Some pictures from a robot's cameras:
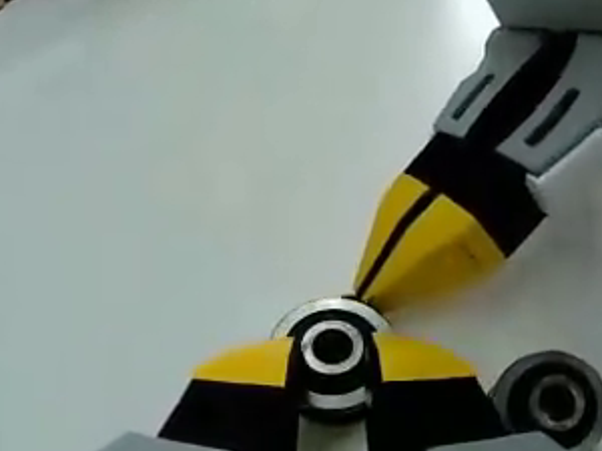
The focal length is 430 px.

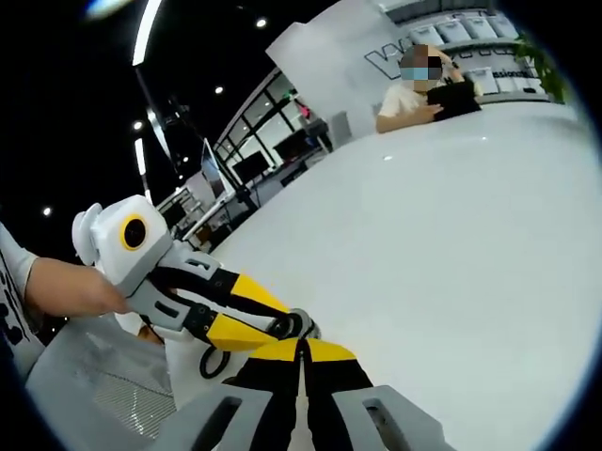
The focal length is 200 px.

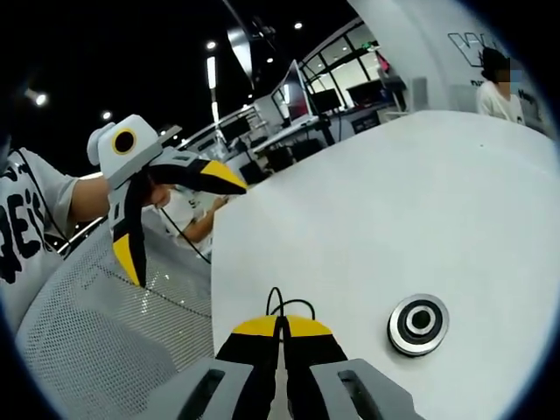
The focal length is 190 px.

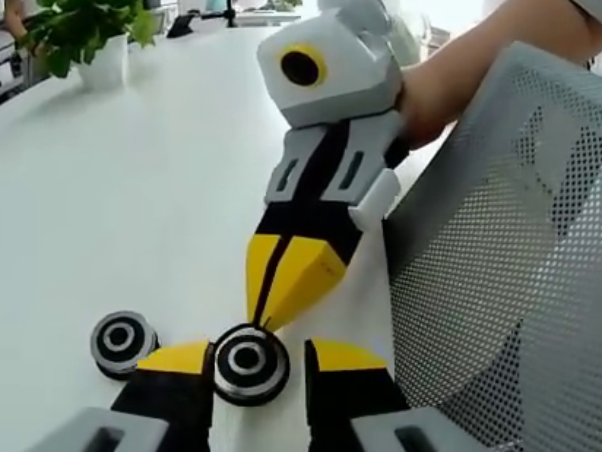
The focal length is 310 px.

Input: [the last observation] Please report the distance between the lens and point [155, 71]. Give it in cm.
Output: 69.5 cm
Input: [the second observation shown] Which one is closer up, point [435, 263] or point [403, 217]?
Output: point [435, 263]
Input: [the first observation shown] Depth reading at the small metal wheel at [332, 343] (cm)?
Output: 13.6 cm
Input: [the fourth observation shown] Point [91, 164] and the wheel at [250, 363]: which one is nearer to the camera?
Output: the wheel at [250, 363]
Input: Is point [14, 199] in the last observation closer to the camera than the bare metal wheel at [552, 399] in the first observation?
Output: no
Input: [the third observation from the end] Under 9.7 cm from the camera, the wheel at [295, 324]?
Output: no
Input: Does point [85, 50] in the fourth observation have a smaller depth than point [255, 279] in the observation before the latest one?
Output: no
